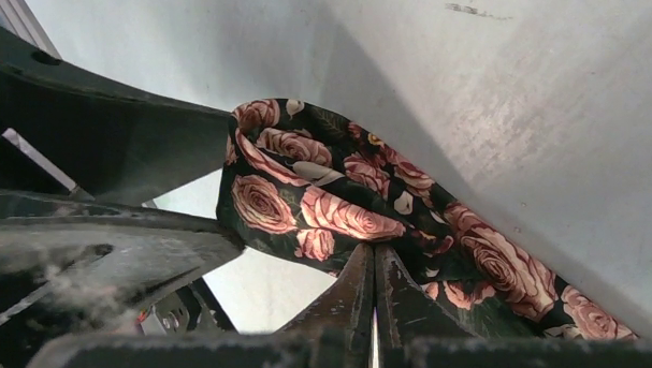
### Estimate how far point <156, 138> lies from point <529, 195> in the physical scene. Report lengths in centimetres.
13.3

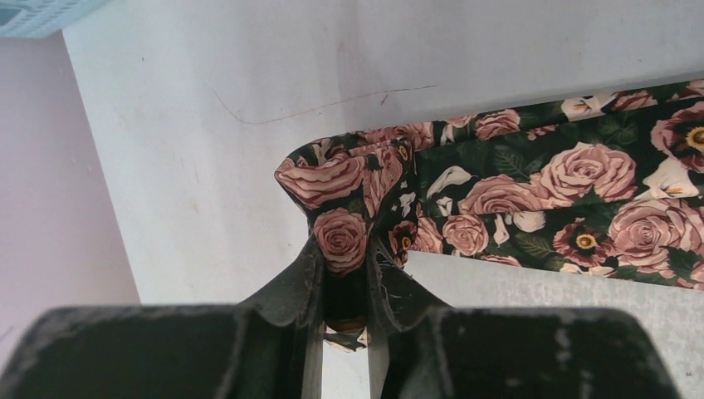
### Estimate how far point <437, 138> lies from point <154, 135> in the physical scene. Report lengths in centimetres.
26.7

